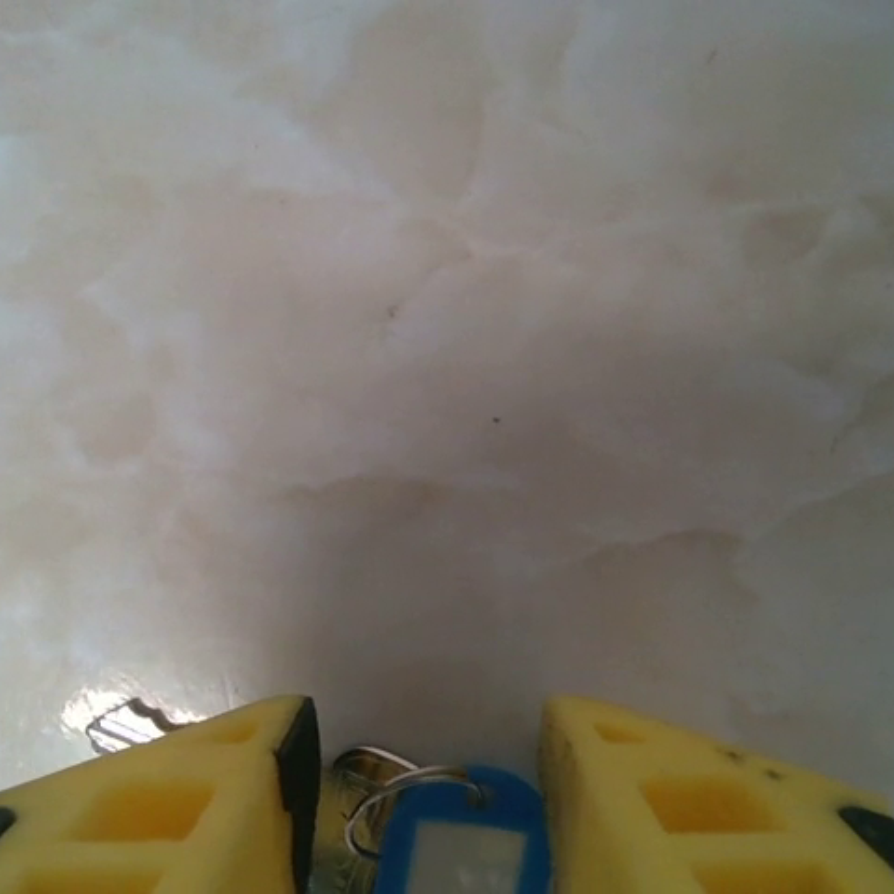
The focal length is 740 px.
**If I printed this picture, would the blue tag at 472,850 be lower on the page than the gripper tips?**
Yes.

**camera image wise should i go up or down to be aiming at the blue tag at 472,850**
Down.

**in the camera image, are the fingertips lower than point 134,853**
No.

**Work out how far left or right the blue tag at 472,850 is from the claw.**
Right 0.006 m.

